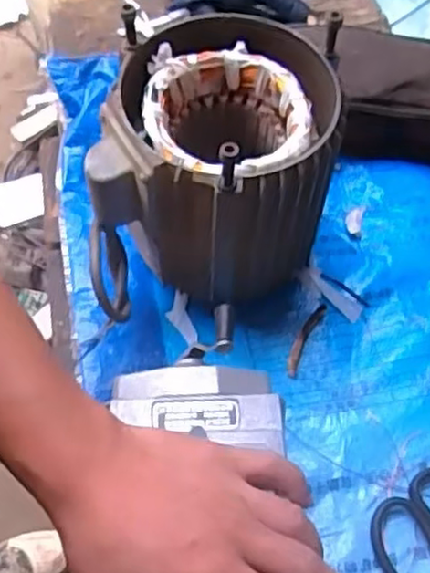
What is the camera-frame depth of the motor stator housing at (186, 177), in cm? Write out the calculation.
Opposite edges: (212, 13), (212, 304)
True span parallel to the image plane ≈ 22.7 cm
Span in the image = 304 - 13 = 291 px
Focal length ≈ 700 px
Depth = focal length × true span / span in the image = 700 × 22.7 / 291 = 54.6 cm
